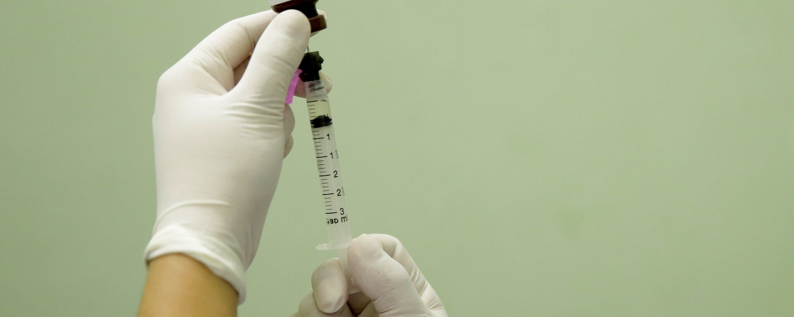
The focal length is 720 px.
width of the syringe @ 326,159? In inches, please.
The estimated width of the syringe @ 326,159 is 0.4 inches.

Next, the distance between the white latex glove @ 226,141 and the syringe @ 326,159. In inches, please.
The 3D distance between the white latex glove @ 226,141 and the syringe @ 326,159 comes to 2.1 inches.

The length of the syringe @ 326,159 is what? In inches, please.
In real life, the syringe @ 326,159 is about 4.6 inches long.

